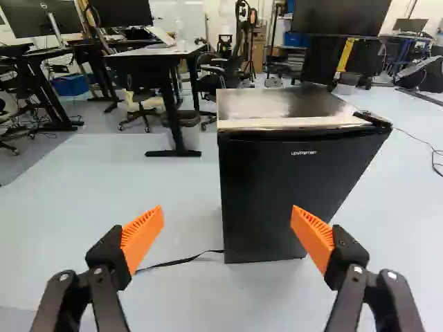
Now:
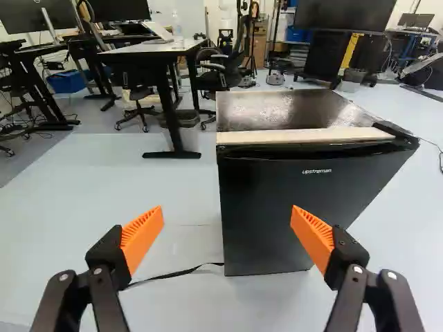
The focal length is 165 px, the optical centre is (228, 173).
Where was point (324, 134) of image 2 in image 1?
[311, 121]
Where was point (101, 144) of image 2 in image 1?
[104, 144]
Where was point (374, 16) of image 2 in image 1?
[368, 21]
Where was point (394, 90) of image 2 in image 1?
[389, 93]
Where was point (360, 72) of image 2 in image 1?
[355, 75]
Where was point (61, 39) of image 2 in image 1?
[67, 43]
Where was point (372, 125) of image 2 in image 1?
[353, 114]
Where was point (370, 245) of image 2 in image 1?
[363, 235]
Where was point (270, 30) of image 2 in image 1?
[269, 36]
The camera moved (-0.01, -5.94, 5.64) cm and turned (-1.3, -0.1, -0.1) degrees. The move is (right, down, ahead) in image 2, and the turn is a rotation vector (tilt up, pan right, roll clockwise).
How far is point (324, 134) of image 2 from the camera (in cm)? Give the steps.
In image 1: (311, 121)
Lens distortion: small
Corrected for the turn = (311, 121) rotated by (1.3, 0.1, 0.1) degrees = (312, 117)
Parallax in y = 117 - 134 = -17 px
Pixels from centre = 117 - 173 = -56 px
Depth = (focal length · move down - pixels from centre · move ahead) / parallax = (165 · (-5.94) - (-56) · 5.64) / (-17) = (-980.1 - (-315.84)) / (-17) = -664.26 / (-17) = 39.1 cm
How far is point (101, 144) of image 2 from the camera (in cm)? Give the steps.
In image 1: (104, 144)
Lens distortion: small
Corrected for the turn = (104, 144) rotated by (1.3, 0.1, 0.1) degrees = (104, 140)
Parallax in y = 140 - 144 = -4 px, too small to triangulate
Depth by eye ≈ 182.5 cm
